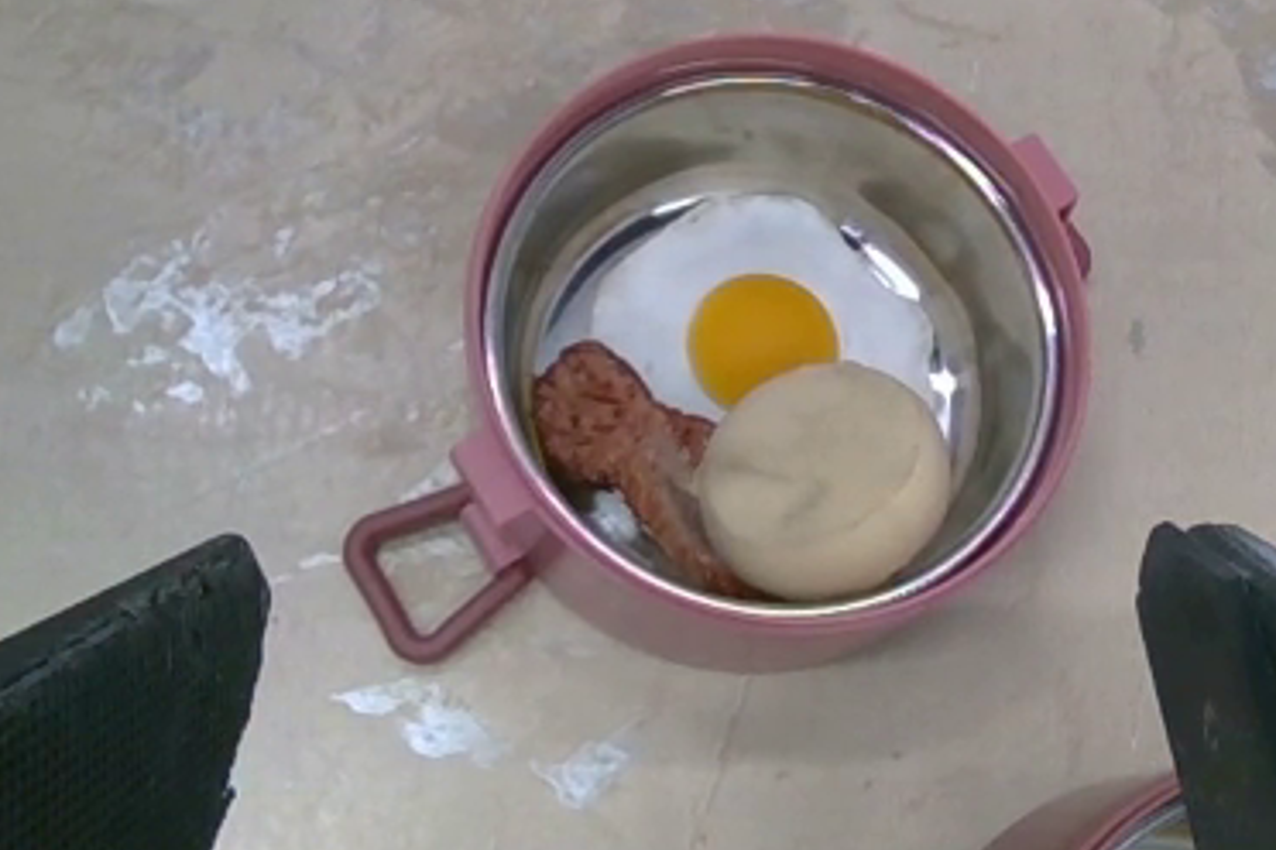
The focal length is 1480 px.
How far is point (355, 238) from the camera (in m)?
0.39
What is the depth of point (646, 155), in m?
0.38
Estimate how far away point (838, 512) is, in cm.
32.1
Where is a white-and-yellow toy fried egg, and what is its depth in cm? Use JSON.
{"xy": [739, 296], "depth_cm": 39.1}
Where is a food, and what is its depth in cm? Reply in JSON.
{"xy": [821, 481], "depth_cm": 32.6}
